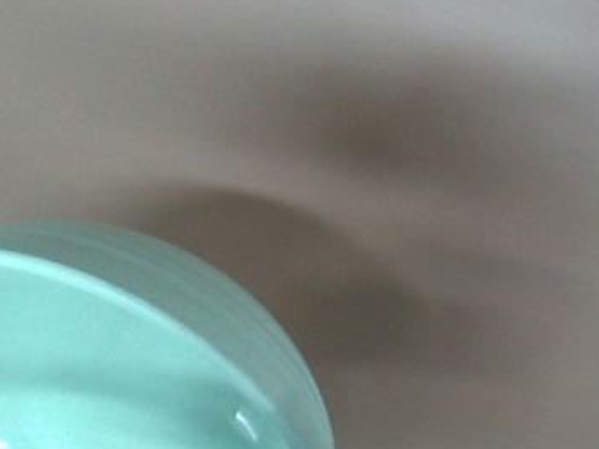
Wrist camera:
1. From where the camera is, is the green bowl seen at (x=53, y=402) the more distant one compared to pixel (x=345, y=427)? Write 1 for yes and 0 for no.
0
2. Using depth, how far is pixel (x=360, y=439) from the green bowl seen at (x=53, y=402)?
approximately 12.2 cm
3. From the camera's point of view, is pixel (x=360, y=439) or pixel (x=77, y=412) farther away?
pixel (x=360, y=439)
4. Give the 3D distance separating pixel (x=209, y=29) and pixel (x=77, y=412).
approximately 12.6 cm
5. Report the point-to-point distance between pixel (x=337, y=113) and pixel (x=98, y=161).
approximately 8.8 cm
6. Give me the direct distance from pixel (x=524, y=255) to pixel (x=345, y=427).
approximately 9.9 cm
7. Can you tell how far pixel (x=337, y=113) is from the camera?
approximately 22.6 cm
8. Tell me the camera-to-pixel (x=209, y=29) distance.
approximately 22.6 cm
